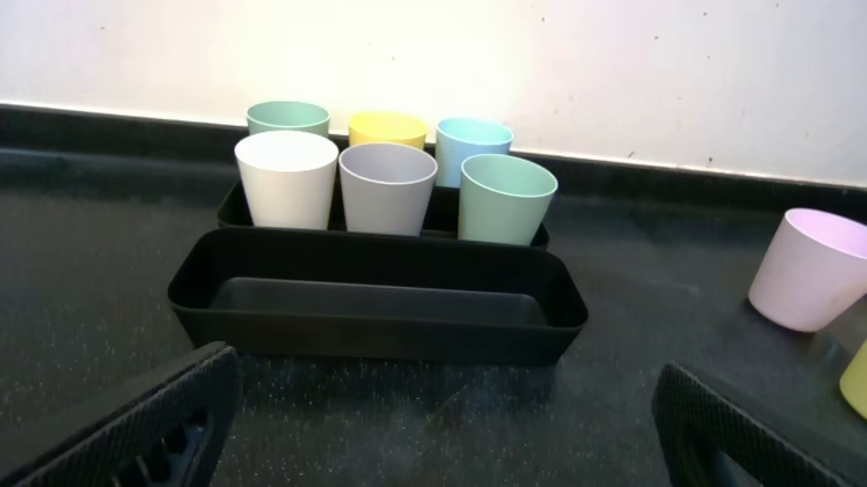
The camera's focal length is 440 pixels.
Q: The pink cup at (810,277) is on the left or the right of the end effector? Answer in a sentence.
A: Compared with the jaws, the pink cup at (810,277) is off to the right.
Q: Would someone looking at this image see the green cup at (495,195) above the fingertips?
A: Yes.
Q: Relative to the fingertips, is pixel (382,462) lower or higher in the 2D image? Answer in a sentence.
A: Pixel (382,462) is lower in the 2D image.
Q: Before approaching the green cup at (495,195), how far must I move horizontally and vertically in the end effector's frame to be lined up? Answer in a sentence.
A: The in-plane displacement from the gripper axis to the green cup at (495,195) amounts to 1.4 inches to the right and 1.4 inches down.
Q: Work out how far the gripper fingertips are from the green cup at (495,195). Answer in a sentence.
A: The green cup at (495,195) sits 9.4 inches from the gripper's fingertips.
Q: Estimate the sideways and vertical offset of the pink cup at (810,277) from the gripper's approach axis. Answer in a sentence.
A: The sideways and vertical offset from the gripper's axis to the pink cup at (810,277) is 11.2 inches to the right and 3.9 inches down.
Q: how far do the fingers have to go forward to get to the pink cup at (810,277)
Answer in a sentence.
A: The approach depth from the fingertips to the pink cup at (810,277) is about 9.3 inches.
